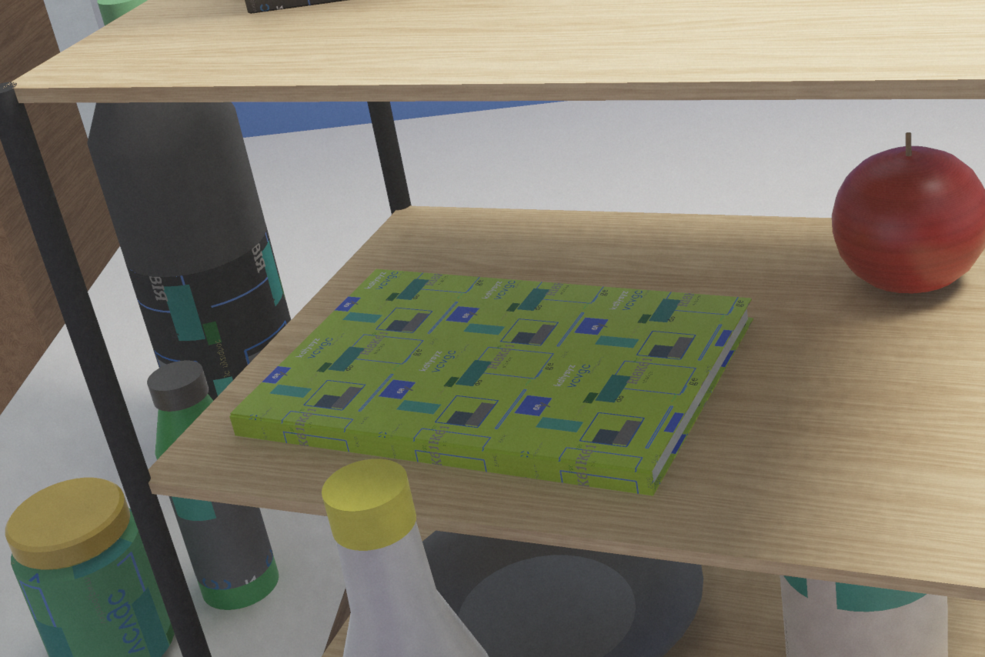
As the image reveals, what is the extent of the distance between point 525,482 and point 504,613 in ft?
0.715

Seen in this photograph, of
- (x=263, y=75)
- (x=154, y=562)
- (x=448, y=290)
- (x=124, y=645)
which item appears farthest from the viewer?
(x=124, y=645)

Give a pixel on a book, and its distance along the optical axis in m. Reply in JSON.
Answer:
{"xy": [504, 377], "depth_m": 0.617}

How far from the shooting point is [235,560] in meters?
0.806

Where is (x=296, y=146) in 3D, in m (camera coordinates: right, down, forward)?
(-0.194, -0.180, 1.435)

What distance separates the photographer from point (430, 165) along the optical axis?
1.337 meters

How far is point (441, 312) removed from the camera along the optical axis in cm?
67.6

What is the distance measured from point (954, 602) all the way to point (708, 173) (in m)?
0.570

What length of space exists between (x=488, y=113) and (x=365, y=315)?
30.46 inches

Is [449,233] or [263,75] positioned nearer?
[263,75]

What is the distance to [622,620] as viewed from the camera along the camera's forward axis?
746 mm

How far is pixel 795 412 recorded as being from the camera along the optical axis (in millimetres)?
579

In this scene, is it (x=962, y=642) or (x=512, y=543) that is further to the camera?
(x=512, y=543)

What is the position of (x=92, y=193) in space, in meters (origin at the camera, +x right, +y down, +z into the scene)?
(-0.647, -0.219, 2.347)

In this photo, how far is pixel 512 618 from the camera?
2.496 ft

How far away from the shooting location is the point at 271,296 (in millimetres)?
889

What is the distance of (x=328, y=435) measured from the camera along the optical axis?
23.88 inches

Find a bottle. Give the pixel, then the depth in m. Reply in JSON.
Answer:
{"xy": [206, 526], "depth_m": 0.792}

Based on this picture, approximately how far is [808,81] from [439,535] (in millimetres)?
455
